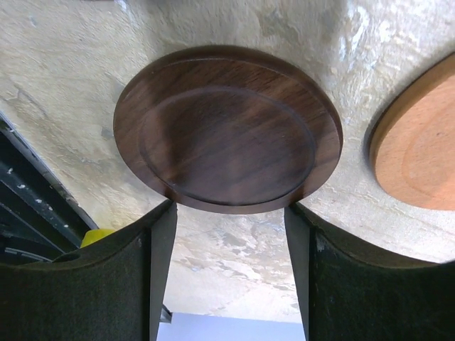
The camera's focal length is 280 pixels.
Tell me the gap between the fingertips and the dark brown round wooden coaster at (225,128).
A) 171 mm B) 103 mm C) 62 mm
C
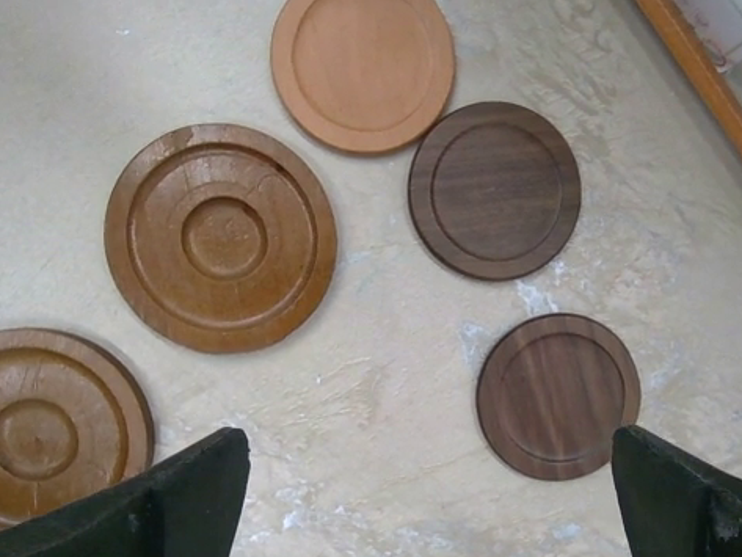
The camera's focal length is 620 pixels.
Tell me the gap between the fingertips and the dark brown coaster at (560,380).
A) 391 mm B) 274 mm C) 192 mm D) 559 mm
C
